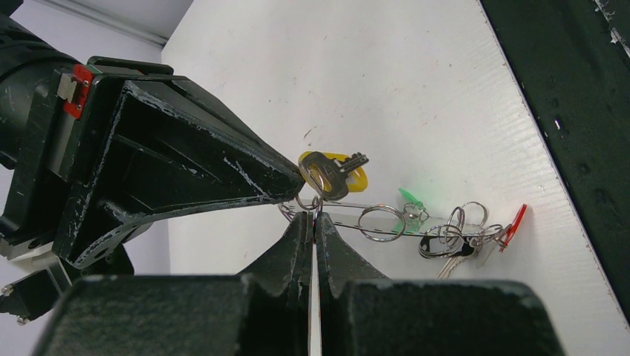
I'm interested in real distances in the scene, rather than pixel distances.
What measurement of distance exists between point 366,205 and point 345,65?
0.171m

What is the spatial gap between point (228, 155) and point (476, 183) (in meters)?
0.215

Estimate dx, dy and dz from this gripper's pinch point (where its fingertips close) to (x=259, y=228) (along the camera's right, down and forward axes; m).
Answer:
(-0.088, 0.054, 0.333)

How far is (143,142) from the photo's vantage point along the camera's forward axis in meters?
0.145

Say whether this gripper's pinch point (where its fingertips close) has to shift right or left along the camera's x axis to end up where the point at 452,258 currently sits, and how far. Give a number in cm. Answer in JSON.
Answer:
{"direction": "right", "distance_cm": 11.6}

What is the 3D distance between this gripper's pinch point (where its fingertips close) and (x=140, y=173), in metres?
0.086

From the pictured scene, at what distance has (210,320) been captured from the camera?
0.031 meters

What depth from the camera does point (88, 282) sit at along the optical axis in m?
0.034

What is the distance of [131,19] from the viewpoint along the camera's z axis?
802 millimetres

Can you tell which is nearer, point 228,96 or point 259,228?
point 259,228

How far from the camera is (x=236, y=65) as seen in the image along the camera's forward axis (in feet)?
1.893

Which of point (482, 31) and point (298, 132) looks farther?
point (298, 132)

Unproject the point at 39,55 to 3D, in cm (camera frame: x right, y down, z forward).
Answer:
(-13.5, -6.0, 15.3)

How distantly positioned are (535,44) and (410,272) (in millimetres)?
218

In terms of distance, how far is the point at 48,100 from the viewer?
0.126 m

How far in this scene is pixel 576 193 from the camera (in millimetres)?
222

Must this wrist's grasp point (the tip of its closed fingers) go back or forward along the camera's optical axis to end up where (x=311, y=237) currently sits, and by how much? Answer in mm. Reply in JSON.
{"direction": "back", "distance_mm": 33}

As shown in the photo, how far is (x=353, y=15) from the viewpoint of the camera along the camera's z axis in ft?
1.269

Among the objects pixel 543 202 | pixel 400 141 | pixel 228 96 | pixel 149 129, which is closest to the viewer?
pixel 149 129

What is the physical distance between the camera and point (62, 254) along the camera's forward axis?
16.2 cm

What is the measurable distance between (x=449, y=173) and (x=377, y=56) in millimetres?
158

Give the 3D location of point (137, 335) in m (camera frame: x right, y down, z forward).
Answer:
(-0.017, 0.015, 0.030)

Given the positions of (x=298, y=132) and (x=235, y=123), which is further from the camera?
(x=298, y=132)

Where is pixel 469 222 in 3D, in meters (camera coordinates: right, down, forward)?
(0.127, 0.036, 0.271)

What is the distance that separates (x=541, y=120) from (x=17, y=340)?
79.9 centimetres

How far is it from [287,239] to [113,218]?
103 millimetres

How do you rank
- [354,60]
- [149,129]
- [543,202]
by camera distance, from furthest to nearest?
[354,60] > [543,202] > [149,129]
